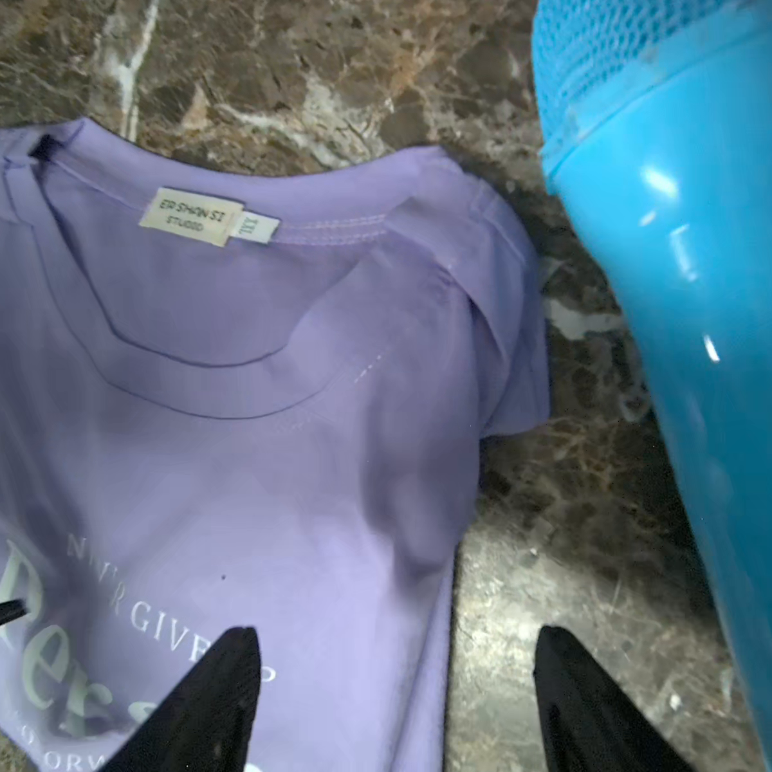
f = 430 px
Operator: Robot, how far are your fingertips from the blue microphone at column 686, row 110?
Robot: 10.9 centimetres.
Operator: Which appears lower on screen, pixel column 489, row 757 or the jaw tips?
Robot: Pixel column 489, row 757.
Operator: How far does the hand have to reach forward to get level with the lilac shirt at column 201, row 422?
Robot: 7.2 centimetres.
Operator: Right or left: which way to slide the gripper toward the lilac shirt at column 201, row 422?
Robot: Left.
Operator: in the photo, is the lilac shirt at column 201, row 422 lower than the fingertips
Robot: No.
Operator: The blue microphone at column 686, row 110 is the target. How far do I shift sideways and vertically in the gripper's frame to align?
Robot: Right by 4.9 centimetres, then up by 9.5 centimetres.
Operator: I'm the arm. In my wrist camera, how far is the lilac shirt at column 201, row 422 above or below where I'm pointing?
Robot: Up by 1.1 centimetres.
